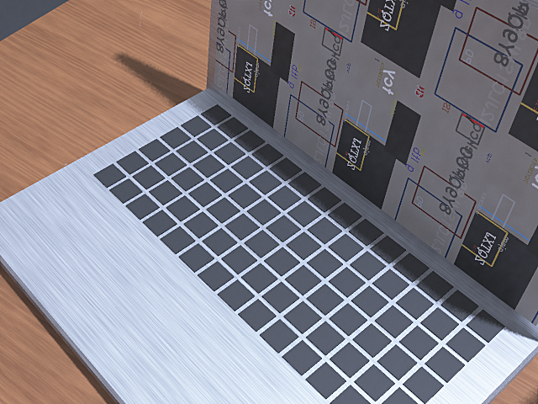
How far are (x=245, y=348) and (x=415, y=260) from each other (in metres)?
0.123

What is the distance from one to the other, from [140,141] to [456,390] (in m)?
0.276

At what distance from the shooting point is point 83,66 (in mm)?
609

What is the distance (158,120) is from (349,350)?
0.759ft

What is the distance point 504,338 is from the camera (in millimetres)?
430

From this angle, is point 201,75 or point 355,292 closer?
point 355,292

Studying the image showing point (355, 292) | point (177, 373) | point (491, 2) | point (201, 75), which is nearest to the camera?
point (491, 2)

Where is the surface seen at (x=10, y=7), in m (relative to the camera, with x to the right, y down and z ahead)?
(-0.676, -0.507, 1.938)

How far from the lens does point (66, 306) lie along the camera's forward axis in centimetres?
44.0

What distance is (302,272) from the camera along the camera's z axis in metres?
0.458

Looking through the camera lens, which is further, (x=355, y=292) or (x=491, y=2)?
(x=355, y=292)

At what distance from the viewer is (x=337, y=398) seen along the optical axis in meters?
0.402

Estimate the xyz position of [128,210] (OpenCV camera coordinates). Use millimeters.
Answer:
(-93, 6, 490)

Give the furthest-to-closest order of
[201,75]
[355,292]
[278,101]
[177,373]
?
1. [201,75]
2. [278,101]
3. [355,292]
4. [177,373]

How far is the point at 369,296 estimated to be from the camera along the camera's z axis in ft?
1.466

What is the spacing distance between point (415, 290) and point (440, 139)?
9.5 cm

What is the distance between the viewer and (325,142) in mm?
497

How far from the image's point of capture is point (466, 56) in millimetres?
384

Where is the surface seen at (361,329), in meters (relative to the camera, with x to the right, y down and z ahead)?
(0.054, 0.074, 0.433)

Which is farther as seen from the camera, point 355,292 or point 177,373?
point 355,292

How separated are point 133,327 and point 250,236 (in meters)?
0.096

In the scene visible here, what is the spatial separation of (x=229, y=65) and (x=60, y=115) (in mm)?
139

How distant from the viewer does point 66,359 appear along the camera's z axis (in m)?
0.430
